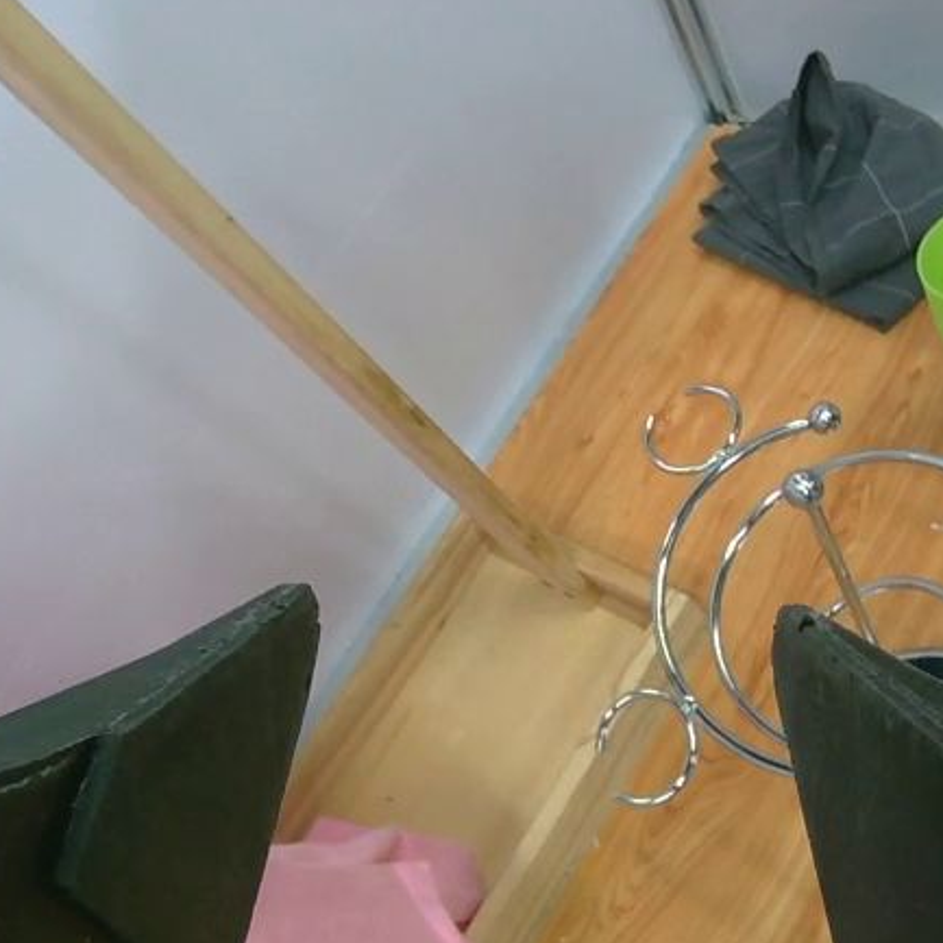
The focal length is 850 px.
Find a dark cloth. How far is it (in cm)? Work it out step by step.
Pixel: (841, 177)
Edges: (801, 291), (903, 106)
Size in pixels = √((903 − 801)² + (291 − 106)²) = 211 px
Actual size ≈ 19.1 cm
Distance = focal length × actual size / size in pixels = 850 × 19.1 / 211 = 76.9 cm
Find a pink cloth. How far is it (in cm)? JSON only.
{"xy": [362, 911], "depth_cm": 37.9}
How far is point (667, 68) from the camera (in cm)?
89.5
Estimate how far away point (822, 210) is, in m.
0.723
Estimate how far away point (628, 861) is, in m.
0.565
